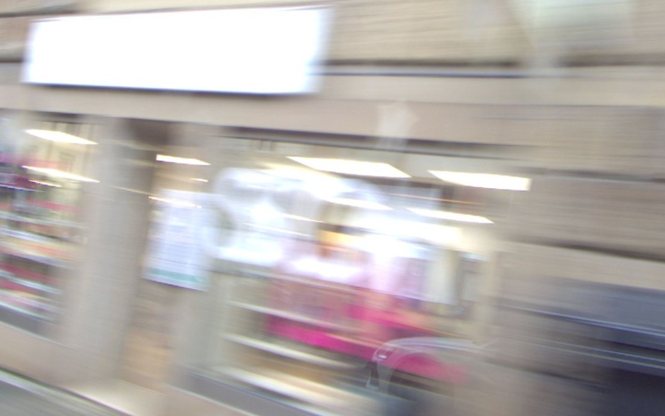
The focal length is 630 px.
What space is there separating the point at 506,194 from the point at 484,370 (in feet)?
3.21

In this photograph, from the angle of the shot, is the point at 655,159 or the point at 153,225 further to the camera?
the point at 153,225

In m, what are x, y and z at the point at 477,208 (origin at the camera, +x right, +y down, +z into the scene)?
(1.79, 0.02, 7.90)

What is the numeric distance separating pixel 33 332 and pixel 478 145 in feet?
14.1

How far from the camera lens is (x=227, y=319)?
5.13 m

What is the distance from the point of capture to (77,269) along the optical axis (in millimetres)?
5411

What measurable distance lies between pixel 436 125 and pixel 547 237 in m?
0.96

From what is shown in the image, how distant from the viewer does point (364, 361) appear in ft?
16.8

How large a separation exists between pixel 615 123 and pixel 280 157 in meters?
3.14

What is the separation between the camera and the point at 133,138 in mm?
5672

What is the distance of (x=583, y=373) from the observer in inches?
91.4

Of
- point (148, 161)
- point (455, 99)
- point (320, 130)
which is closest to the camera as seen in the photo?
point (455, 99)

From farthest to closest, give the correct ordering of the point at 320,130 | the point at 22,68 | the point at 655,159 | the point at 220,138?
the point at 22,68, the point at 220,138, the point at 320,130, the point at 655,159

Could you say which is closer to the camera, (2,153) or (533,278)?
(533,278)

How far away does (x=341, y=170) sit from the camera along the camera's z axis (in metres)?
6.08

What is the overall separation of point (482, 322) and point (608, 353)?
137 centimetres

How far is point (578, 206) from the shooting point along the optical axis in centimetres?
349

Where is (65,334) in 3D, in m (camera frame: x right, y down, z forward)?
(-2.30, 1.05, 5.36)

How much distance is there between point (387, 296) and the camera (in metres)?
4.02

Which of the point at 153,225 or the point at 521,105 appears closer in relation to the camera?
the point at 521,105

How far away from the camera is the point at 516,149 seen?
3.68m

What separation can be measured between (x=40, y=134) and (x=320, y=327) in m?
5.91

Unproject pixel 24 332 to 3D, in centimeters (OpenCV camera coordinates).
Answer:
(-282, 109, 568)
